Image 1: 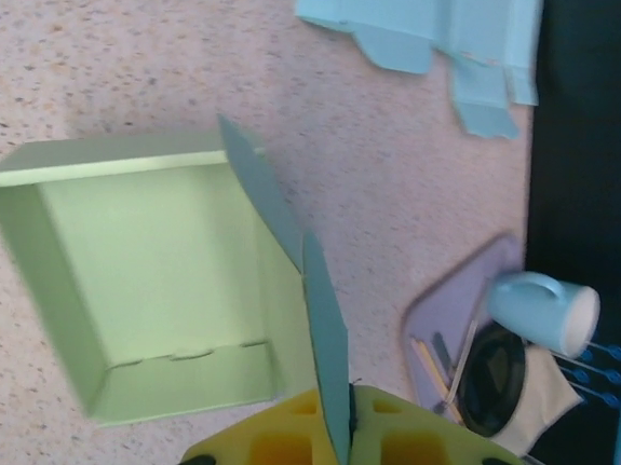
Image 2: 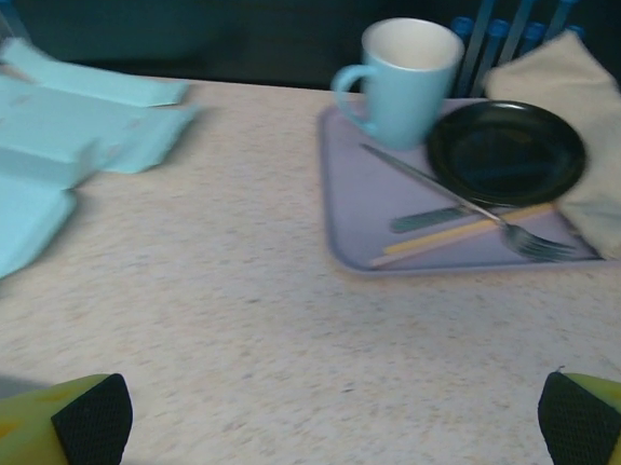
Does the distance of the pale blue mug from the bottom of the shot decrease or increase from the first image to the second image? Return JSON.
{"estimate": "increase"}

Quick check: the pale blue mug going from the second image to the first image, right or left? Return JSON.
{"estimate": "right"}

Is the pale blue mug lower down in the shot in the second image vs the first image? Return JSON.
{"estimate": "no"}

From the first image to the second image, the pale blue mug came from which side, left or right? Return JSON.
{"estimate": "right"}

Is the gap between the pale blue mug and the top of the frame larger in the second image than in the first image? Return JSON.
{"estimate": "no"}

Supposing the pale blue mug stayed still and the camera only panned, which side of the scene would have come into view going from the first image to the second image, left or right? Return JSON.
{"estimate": "right"}

